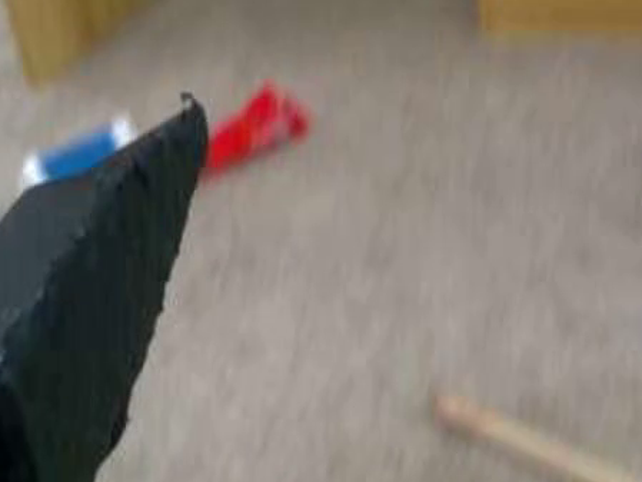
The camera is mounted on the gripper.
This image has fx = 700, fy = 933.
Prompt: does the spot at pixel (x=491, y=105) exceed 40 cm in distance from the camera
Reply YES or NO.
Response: YES

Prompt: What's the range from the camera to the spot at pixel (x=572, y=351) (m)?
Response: 0.575 m

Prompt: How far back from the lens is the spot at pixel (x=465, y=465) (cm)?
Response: 53.0 cm

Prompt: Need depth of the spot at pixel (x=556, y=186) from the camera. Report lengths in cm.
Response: 72.2 cm

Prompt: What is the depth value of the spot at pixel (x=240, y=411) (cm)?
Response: 61.3 cm

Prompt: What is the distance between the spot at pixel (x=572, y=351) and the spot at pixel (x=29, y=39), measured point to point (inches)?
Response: 34.4 in

